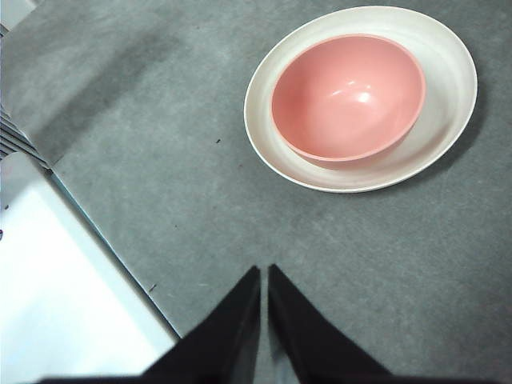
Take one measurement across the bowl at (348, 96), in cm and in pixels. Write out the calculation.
Actual span ≈ 12.3 cm
Edges: (272, 98), (422, 98)
Apparent span = 422 − 272 = 150 px
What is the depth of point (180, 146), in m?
0.389
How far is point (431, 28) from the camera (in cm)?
33.3
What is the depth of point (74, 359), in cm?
32.3
